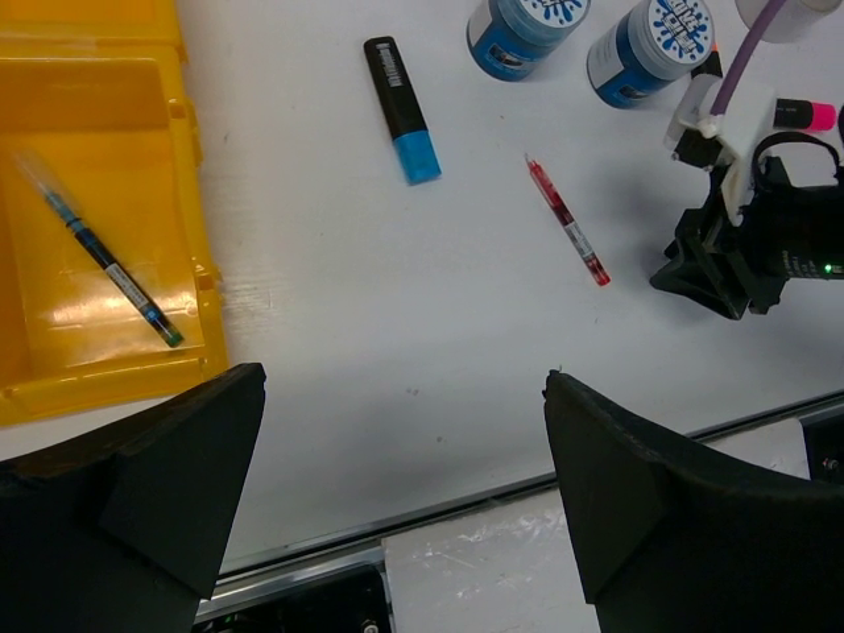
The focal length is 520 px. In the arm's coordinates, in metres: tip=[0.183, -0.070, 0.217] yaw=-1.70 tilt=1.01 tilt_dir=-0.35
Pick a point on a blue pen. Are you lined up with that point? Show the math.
Blue pen: at (30, 165)
Where the gripper would land if lowered straight down: (314, 371)
Error right in the picture ~ -0.169 m
Error up in the picture ~ 0.119 m
Picture right, in the arm's axes = (cos(yaw), sin(yaw)) = (cos(-1.70), sin(-1.70)) = (-0.129, -0.992)
Picture up, in the arm's axes = (-sin(yaw), cos(yaw)) = (0.992, -0.129)
Move = error right * picture right + error up * picture up = -0.169 * (-0.129, -0.992) + 0.119 * (0.992, -0.129) = (0.140, 0.152) m
Target = tip + move = (0.183, -0.070) + (0.140, 0.152) = (0.323, 0.082) m
Distance to move = sqrt(0.140**2 + 0.152**2) = 0.207 m
Lined up (within 0.02 m)? 0.207 >= 0.02, so no
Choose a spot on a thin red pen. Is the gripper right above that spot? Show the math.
Thin red pen: at (584, 249)
Where the gripper would land if lowered straight down: (314, 371)
Error right in the picture ~ 0.210 m
Error up in the picture ~ 0.097 m
Picture right, in the arm's axes = (cos(yaw), sin(yaw)) = (cos(-1.70), sin(-1.70)) = (-0.129, -0.992)
Picture up, in the arm's axes = (-sin(yaw), cos(yaw)) = (0.992, -0.129)
Move = error right * picture right + error up * picture up = 0.210 * (-0.129, -0.992) + 0.097 * (0.992, -0.129) = (0.069, -0.221) m
Target = tip + move = (0.183, -0.070) + (0.069, -0.221) = (0.252, -0.291) m
Distance to move = sqrt(0.069**2 + (-0.221)**2) = 0.232 m
Lined up (within 0.02 m)? 0.232 >= 0.02, so no
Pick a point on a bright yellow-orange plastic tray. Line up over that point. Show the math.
Bright yellow-orange plastic tray: at (107, 112)
Where the gripper would land if lowered straight down: (314, 371)
Error right in the picture ~ -0.125 m
Error up in the picture ~ 0.146 m
Picture right, in the arm's axes = (cos(yaw), sin(yaw)) = (cos(-1.70), sin(-1.70)) = (-0.129, -0.992)
Picture up, in the arm's axes = (-sin(yaw), cos(yaw)) = (0.992, -0.129)
Move = error right * picture right + error up * picture up = -0.125 * (-0.129, -0.992) + 0.146 * (0.992, -0.129) = (0.161, 0.105) m
Target = tip + move = (0.183, -0.070) + (0.161, 0.105) = (0.344, 0.035) m
Distance to move = sqrt(0.161**2 + 0.105**2) = 0.192 m
Lined up to begin with (within 0.02 m)? 0.192 >= 0.02, so no
